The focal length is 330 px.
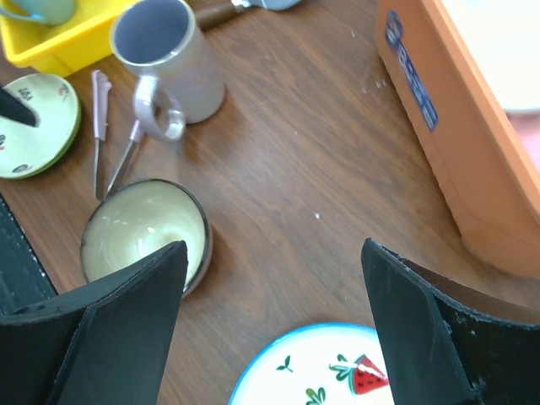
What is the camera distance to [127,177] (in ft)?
1.354

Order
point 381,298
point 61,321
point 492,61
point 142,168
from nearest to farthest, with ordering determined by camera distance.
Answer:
point 61,321 < point 381,298 < point 492,61 < point 142,168

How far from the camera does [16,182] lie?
432 mm

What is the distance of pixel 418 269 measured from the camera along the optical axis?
0.106m

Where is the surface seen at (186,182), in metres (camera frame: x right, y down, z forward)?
(-0.108, -0.030, 0.399)

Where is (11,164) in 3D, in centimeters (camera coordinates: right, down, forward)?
(-34.7, -5.7, 42.9)

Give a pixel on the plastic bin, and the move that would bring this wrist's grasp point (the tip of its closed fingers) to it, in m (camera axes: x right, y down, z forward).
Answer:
[472,152], offset (0.147, -0.059, 0.095)

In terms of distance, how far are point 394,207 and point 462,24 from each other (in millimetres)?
203

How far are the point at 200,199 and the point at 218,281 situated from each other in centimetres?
9.8

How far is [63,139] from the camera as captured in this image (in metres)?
0.424

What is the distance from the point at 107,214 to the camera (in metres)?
0.340

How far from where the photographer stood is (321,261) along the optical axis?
353mm

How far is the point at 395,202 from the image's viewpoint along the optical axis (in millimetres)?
360

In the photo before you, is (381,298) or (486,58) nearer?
(381,298)

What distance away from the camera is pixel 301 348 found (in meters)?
0.300

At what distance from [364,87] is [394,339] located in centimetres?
35.7

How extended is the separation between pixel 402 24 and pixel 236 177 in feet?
0.745

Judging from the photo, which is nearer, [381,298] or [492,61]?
[381,298]
